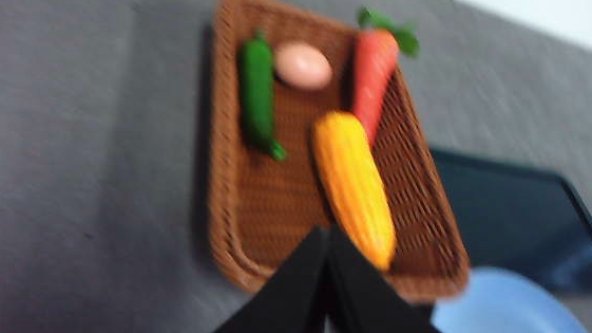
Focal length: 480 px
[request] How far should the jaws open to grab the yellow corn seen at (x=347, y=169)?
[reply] about 4.5 cm
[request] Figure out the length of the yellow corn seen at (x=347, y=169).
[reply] about 13.9 cm
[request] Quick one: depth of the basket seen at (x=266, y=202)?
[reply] about 38.6 cm
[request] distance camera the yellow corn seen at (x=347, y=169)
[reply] about 38.7 cm
